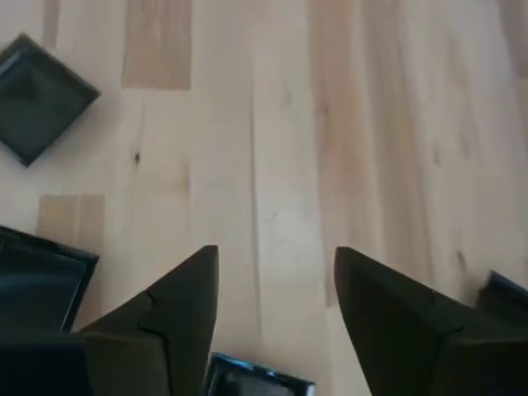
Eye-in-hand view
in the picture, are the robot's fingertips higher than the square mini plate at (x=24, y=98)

no

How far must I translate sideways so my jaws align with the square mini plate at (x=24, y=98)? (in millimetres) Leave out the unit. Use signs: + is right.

-145

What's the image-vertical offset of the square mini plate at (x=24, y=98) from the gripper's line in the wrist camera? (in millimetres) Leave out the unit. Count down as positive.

-37

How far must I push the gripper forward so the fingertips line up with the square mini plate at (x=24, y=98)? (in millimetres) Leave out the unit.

130

